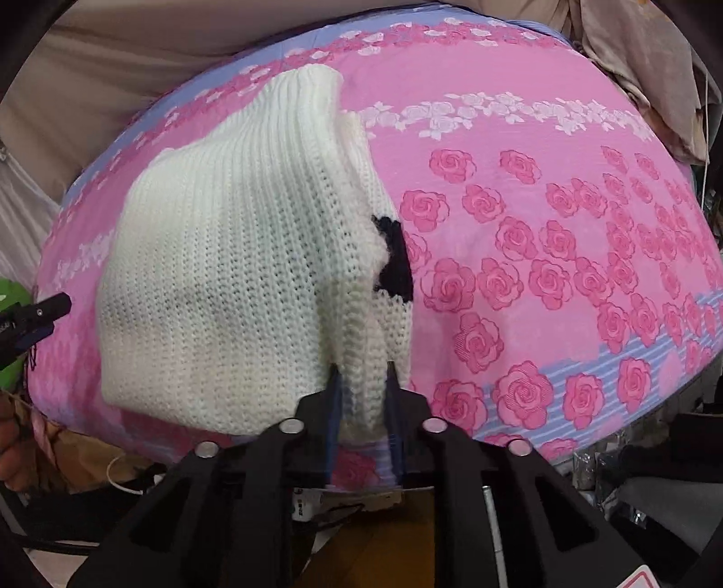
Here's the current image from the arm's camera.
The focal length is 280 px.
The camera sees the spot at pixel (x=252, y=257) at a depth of 122 mm.
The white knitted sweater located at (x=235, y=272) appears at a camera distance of 123 mm.
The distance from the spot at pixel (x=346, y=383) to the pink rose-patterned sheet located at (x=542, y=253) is 146 mm.
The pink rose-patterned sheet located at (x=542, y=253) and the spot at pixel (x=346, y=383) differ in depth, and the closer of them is the spot at pixel (x=346, y=383).
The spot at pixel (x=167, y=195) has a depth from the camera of 142 mm.
